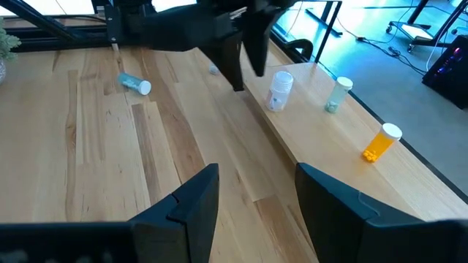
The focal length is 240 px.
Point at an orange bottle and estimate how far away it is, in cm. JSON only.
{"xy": [381, 143], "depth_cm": 32.9}
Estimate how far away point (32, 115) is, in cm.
38.7
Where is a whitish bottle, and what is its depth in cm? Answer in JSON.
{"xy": [278, 92], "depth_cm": 38.1}
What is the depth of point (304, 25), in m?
3.11
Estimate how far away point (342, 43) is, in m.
2.91
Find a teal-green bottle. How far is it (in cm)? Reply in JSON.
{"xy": [337, 95], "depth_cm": 40.3}
